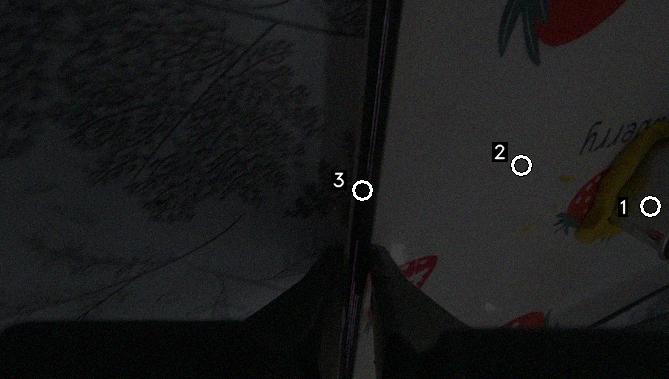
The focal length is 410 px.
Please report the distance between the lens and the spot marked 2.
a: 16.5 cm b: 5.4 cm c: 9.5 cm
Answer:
a
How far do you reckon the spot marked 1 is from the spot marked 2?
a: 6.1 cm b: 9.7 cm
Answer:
b
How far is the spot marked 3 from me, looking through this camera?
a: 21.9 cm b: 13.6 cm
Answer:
b
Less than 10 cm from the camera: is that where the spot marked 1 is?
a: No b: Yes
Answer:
a
